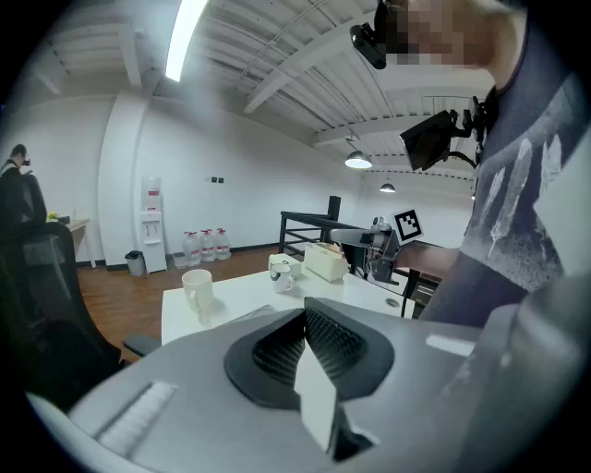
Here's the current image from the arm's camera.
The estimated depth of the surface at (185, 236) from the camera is 1806 mm.
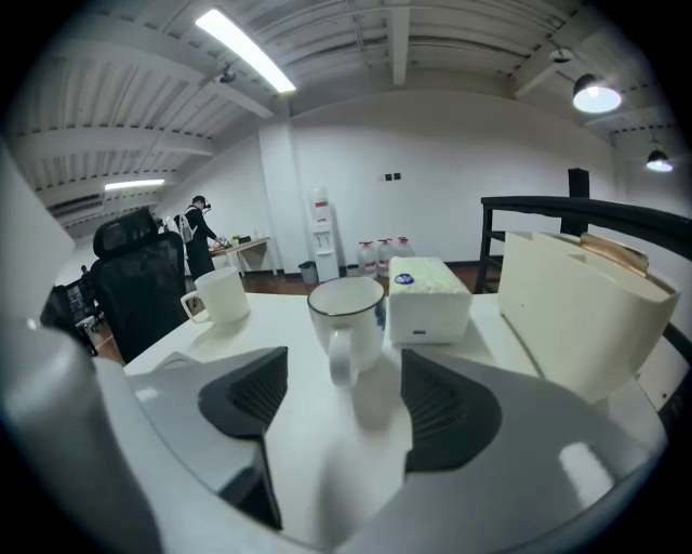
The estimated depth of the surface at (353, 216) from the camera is 2317 mm.
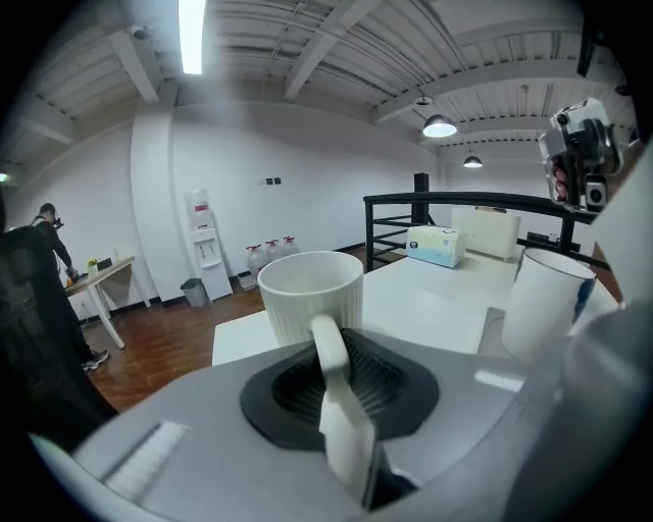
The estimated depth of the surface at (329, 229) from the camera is 2661 mm.
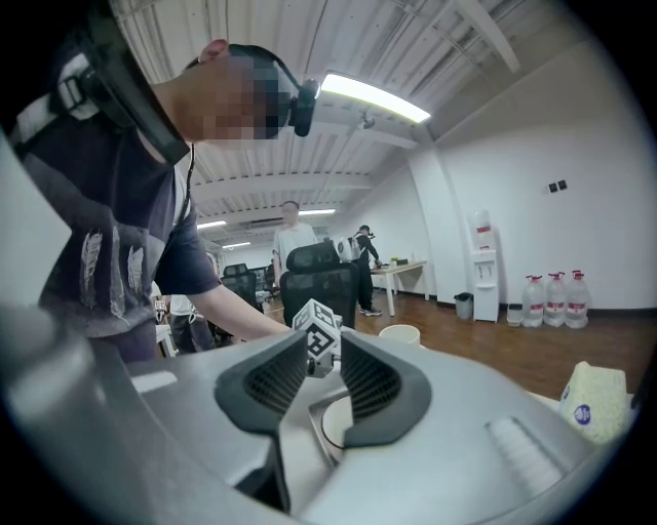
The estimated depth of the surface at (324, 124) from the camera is 1487 mm.
